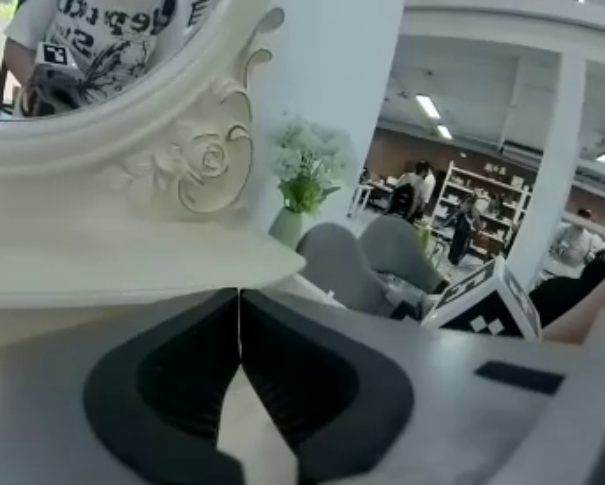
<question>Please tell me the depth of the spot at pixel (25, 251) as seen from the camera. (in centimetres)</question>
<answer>From where the picture was taken, the spot at pixel (25, 251) is about 16.3 centimetres away.</answer>
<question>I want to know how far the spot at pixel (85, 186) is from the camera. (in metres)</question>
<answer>In this image, the depth of the spot at pixel (85, 186) is roughly 0.213 metres.</answer>
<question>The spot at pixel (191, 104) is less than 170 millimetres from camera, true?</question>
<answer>No.</answer>
